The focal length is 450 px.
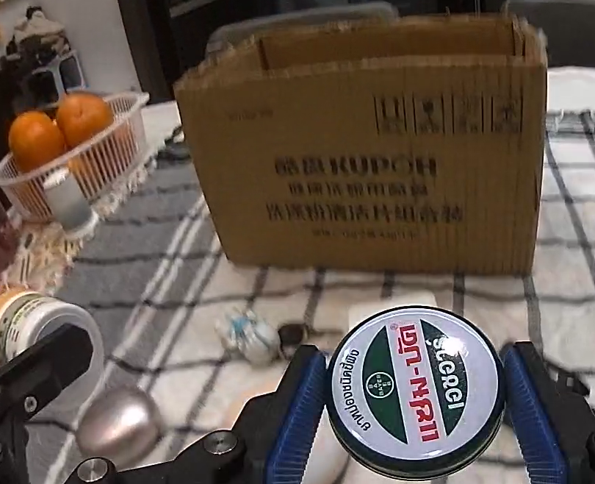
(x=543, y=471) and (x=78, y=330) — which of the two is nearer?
(x=543, y=471)

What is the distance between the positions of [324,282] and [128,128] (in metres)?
0.402

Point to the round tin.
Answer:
(416, 394)

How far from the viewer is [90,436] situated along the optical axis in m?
0.241

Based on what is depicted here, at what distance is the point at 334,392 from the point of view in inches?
4.46

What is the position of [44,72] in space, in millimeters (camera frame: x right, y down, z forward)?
(-1109, -675, 1598)

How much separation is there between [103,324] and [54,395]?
9.69 inches

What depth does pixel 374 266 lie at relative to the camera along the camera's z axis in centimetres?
31.8

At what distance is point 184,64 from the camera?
1968mm

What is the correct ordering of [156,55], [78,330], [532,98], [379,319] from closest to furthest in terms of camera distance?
[379,319], [78,330], [532,98], [156,55]

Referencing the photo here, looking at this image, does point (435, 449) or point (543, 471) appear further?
point (435, 449)

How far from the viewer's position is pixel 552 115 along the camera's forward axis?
18.25 inches

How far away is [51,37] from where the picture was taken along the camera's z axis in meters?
1.636

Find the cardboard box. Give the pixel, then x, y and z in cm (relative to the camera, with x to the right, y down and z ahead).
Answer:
[371,173], at (4.4, -4.1, 26.8)

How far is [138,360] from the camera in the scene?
0.315 metres

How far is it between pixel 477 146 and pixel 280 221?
145mm

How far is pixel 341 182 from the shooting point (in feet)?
0.920

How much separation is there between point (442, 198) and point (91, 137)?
456 mm

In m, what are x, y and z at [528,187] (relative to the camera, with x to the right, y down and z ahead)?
(0.133, -0.032, 0.237)
